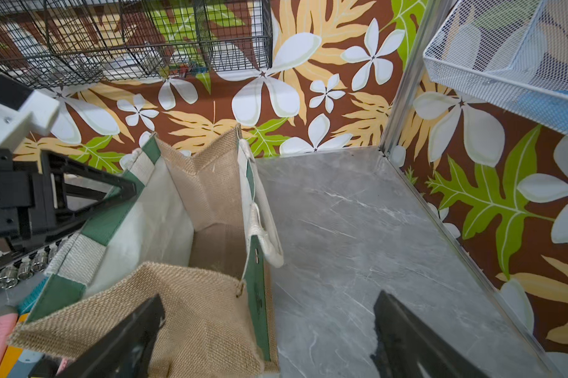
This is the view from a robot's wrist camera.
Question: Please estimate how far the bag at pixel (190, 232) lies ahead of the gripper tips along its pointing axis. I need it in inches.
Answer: 11.2

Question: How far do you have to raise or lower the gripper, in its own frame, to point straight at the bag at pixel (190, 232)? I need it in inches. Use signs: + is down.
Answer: 7.1

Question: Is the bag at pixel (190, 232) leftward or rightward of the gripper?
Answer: left

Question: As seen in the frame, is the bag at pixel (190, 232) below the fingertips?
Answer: no

